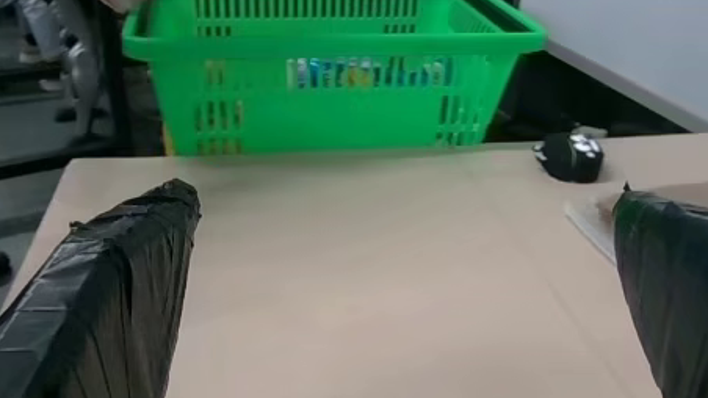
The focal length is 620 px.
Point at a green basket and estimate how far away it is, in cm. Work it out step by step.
Pixel: (390, 65)
Edge pixels: (151, 64), (536, 50)
Size in pixels = √((536 − 151)² + (64 − 50)²) = 385 px
Real size ≈ 36.9 cm
Depth = focal length × real size ÷ size in pixels = 620 × 36.9 ÷ 385 = 59.4 cm
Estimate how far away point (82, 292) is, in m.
0.065
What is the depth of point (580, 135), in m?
0.595
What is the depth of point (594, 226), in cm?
50.6
